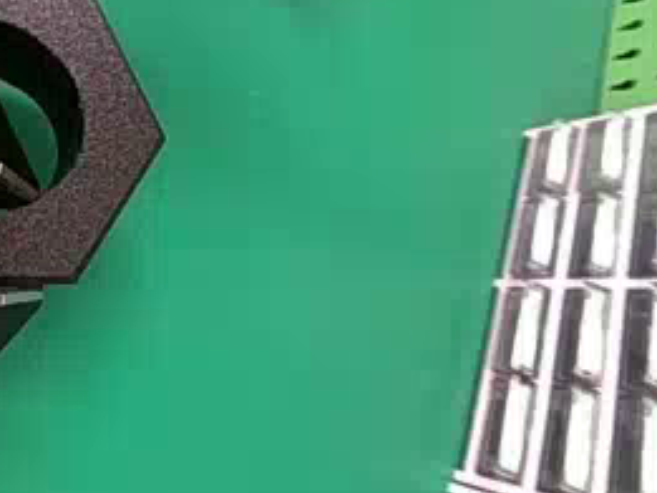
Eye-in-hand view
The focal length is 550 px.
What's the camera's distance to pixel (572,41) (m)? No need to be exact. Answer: 0.65 m
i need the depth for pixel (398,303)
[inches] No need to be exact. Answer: 15 in
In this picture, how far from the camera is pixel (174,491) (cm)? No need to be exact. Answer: 25 cm
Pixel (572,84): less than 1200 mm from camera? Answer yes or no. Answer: Yes
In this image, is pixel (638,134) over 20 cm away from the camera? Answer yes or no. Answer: Yes
